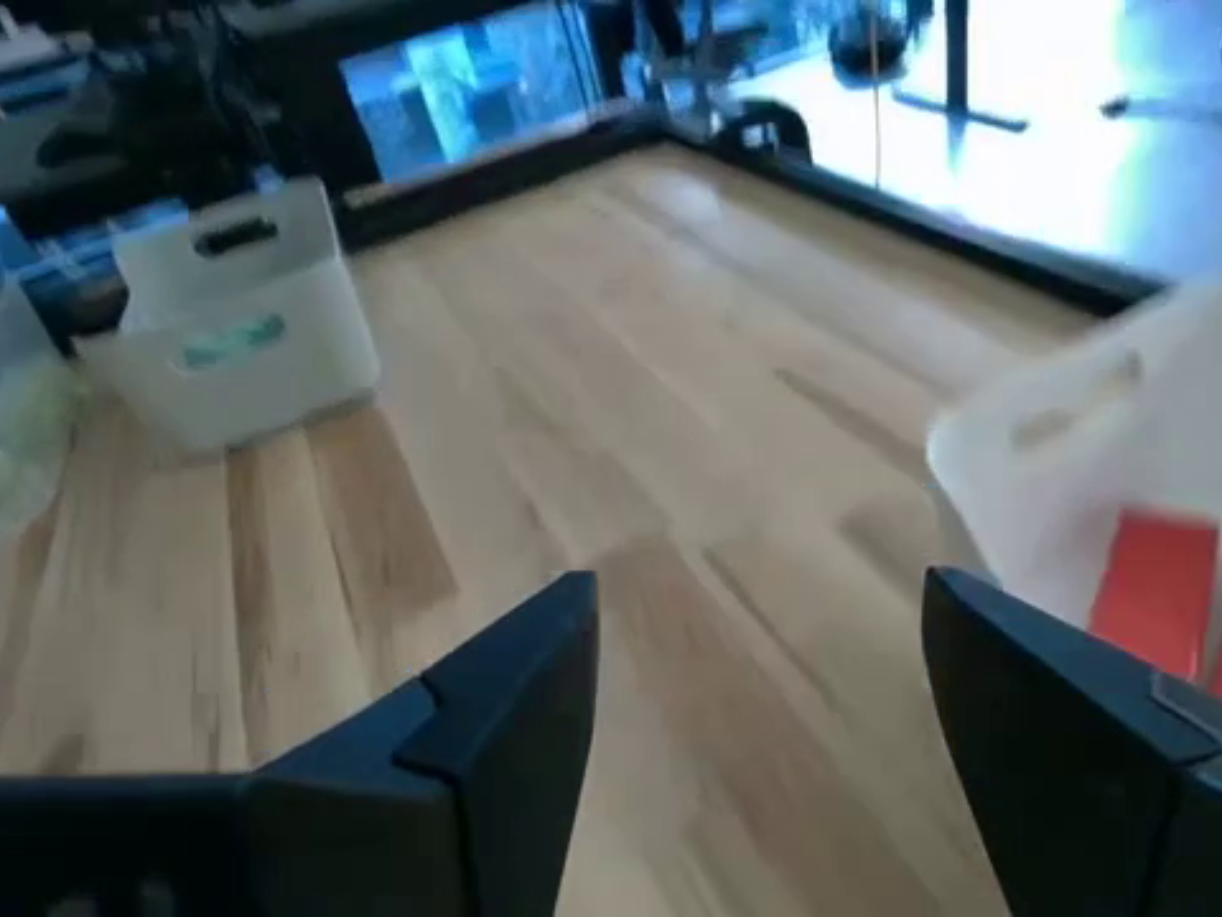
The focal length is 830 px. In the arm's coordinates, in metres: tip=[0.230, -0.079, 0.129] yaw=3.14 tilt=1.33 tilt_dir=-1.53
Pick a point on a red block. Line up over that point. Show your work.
Red block: pixel (1149, 615)
Spot straight below the gripper: below the image
Gap right in the image: about 0.103 m
Gap up in the image: about 0.093 m
Image right, in the arm's axes = (cos(yaw), sin(yaw)) = (cos(3.14), sin(3.14)) = (-1.000, 0.002)
Image up, in the arm's axes = (-sin(yaw), cos(yaw)) = (-0.002, -1.000)
Move = gap right * image right + gap up * image up = 0.103 * (-1.000, 0.002) + 0.093 * (-0.002, -1.000) = (-0.103, -0.093) m
New position = tip + move = (0.230, -0.079) + (-0.103, -0.093) = (0.127, -0.172) m
Distance to move = sqrt((-0.103)^2 + (-0.093)^2) = 0.139 m
Lined up to begin with (within 0.02 m)? 0.139 >= 0.02, so no
